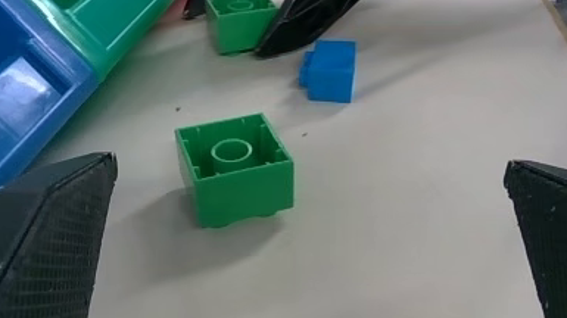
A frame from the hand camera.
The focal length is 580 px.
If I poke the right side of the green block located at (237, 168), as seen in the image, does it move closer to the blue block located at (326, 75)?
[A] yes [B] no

B

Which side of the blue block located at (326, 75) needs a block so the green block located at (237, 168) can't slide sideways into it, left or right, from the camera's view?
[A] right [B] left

B

